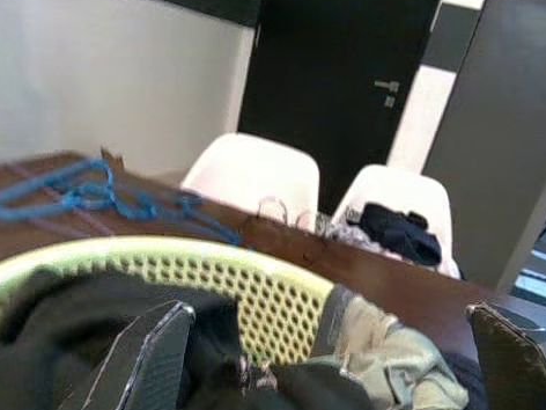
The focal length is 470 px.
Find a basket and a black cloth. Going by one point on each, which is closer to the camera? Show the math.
Basket: pixel (279, 295), depth ≈ 42.3 cm
Black cloth: pixel (395, 231), depth ≈ 106.8 cm
Comparison: 42.3 < 106.8
Closer to the camera: basket
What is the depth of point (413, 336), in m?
0.349
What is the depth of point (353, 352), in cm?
35.4
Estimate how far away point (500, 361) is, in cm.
9.4
